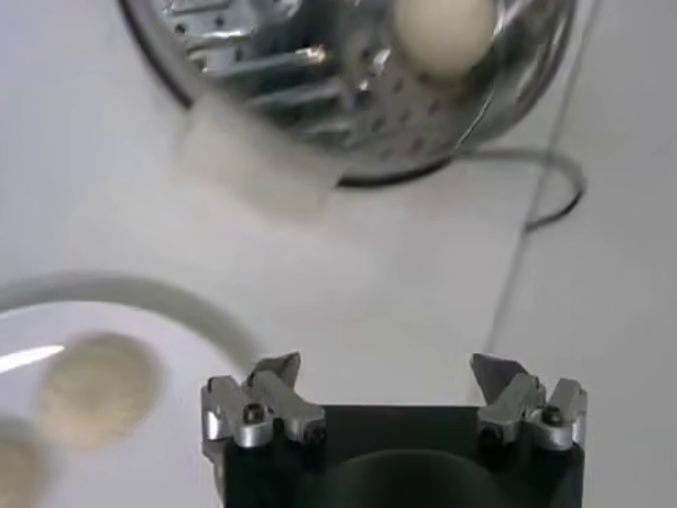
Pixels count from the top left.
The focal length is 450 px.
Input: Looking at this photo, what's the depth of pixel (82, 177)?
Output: It's 38.4cm away.
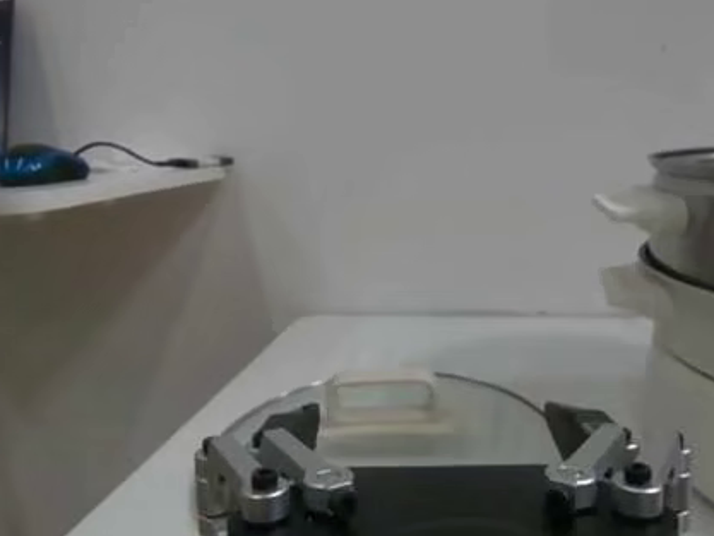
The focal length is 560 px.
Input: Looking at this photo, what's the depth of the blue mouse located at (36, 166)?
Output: It's 54.6cm away.
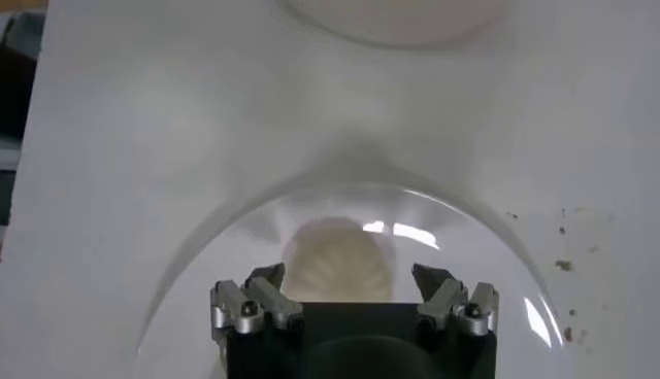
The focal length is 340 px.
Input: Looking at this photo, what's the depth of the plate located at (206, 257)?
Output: It's 23.8cm away.
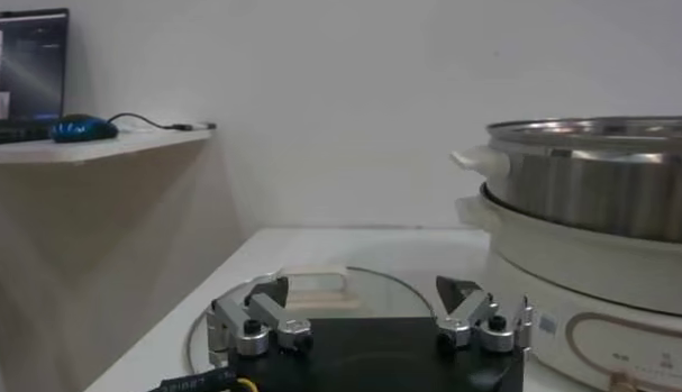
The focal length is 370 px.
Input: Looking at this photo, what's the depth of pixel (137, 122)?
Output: It's 75.0cm away.
